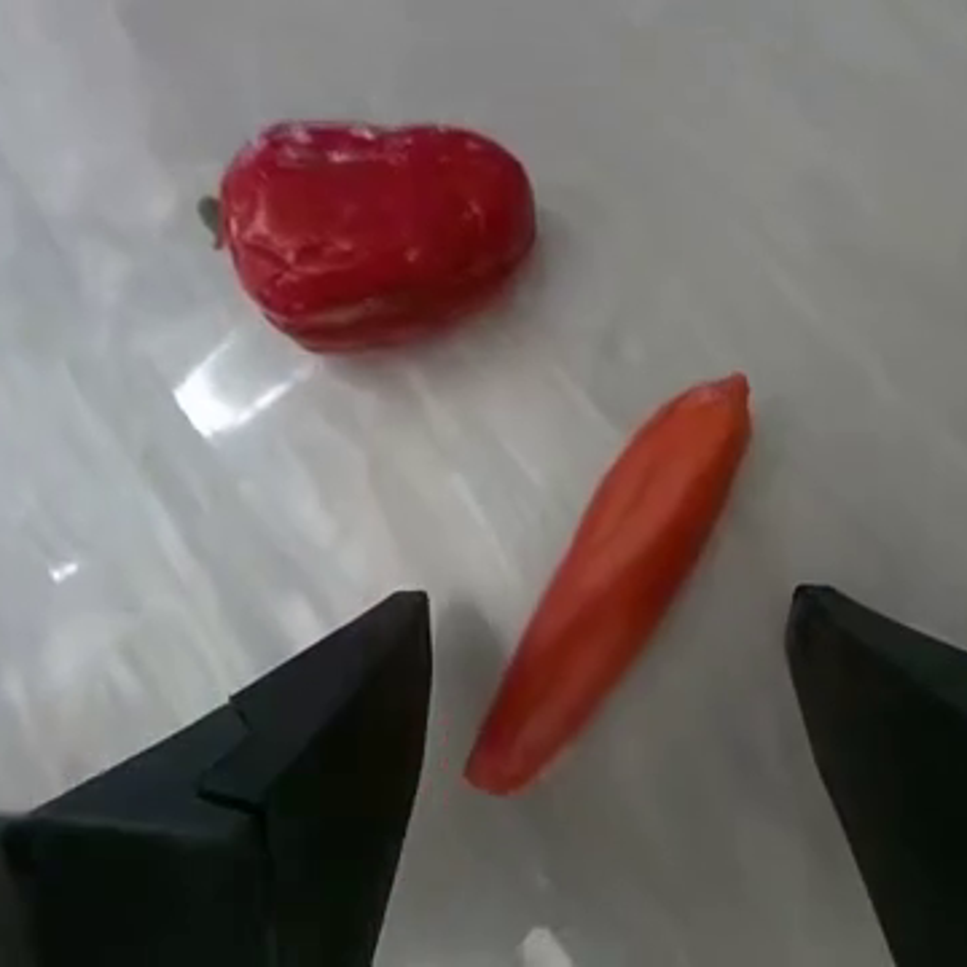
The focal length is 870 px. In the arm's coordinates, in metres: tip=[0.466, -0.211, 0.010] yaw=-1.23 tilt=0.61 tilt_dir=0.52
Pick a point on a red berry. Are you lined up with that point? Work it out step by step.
Red berry: pixel (372, 229)
Where the gripper would land if it went straight down: (622, 645)
Error right in the picture ≈ -0.028 m
Error up in the picture ≈ 0.048 m
Picture right, in the arm's axes = (cos(yaw), sin(yaw)) = (cos(-1.23), sin(-1.23)) = (0.334, -0.942)
Picture up, in the arm's axes = (-sin(yaw), cos(yaw)) = (0.942, 0.334)
Move = error right × picture right + error up × picture up = -0.028 × (0.334, -0.942) + 0.048 × (0.942, 0.334) = (0.036, 0.042) m
New position = tip + move = (0.466, -0.211) + (0.036, 0.042) = (0.502, -0.169) m
Distance to move = √(0.036² + 0.042²) = 0.055 m
Lined up (within 0.02 m)? 0.055 ≥ 0.02, so no
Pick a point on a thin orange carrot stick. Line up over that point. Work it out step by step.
Thin orange carrot stick: pixel (613, 581)
Where the gripper would land if it went straight down: (622, 645)
Error right in the picture ≈ -0.001 m
Error up in the picture ≈ 0.007 m
Picture right, in the arm's axes = (cos(yaw), sin(yaw)) = (cos(-1.23), sin(-1.23)) = (0.334, -0.942)
Picture up, in the arm's axes = (-sin(yaw), cos(yaw)) = (0.942, 0.334)
Move = error right × picture right + error up × picture up = -0.001 × (0.334, -0.942) + 0.007 × (0.942, 0.334) = (0.006, 0.003) m
New position = tip + move = (0.466, -0.211) + (0.006, 0.003) = (0.472, -0.208) m
Distance to move = √(0.006² + 0.003²) = 0.007 m
Lined up already (within 0.02 m)? 0.007 < 0.02, so yes
